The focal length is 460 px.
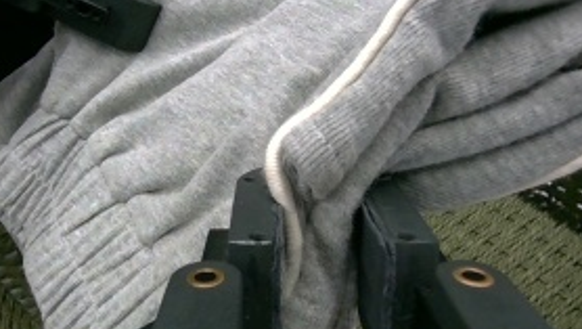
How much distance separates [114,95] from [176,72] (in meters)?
0.029

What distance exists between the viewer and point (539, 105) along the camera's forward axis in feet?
0.326

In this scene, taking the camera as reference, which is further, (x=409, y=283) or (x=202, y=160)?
(x=202, y=160)

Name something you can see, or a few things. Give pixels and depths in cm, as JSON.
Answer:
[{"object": "white piping", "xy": [373, 40], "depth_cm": 9.2}]

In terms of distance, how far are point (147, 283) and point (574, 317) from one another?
253 mm

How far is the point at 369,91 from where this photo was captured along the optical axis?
89mm

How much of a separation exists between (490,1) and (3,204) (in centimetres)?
18.6

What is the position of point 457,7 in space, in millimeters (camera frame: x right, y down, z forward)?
(32, -30, 89)

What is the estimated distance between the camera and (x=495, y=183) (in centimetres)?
11.5

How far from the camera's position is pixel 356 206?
94 mm

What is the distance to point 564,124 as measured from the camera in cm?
10.9

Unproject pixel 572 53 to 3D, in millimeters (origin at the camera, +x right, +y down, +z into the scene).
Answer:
(57, -22, 95)

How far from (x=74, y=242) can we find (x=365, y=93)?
0.416 feet

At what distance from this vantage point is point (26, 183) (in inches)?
7.13

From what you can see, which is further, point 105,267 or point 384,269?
point 105,267

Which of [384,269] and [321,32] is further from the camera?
[321,32]

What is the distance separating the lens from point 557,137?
10.9cm

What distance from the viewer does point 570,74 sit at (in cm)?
9.9
